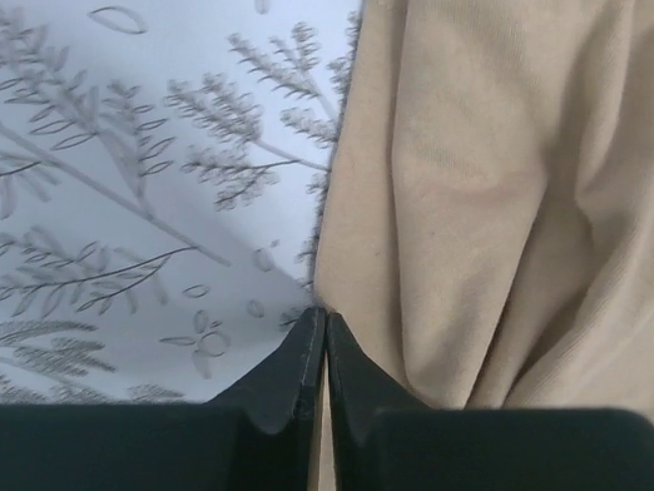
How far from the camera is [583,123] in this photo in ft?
0.486

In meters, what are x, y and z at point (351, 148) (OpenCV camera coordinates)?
(0.007, -0.027, 0.138)

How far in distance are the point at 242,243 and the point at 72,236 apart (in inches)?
1.72

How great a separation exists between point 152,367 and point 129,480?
4.72 inches

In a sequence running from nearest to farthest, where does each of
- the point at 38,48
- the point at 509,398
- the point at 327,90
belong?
the point at 38,48 < the point at 327,90 < the point at 509,398

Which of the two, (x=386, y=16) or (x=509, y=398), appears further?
(x=509, y=398)

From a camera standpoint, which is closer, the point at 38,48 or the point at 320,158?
the point at 38,48

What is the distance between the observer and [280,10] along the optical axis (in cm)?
12.3

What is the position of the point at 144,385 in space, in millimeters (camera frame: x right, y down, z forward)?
(-54, 41, 142)

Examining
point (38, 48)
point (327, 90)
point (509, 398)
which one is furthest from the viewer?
point (509, 398)

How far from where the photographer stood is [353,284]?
149mm

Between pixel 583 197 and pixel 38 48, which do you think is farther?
pixel 583 197

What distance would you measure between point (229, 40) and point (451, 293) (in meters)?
0.093

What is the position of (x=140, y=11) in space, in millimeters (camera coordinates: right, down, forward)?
(-43, -54, 115)

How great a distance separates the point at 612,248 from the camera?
14.7 centimetres

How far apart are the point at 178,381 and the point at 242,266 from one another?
0.133 feet

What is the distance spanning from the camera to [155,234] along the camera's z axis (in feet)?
0.429

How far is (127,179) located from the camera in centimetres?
12.5

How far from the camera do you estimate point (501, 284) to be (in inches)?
5.95

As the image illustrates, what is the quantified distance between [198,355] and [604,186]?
0.131 meters

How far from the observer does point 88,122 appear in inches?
4.68

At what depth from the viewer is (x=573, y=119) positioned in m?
0.148

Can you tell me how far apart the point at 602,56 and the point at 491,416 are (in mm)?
145
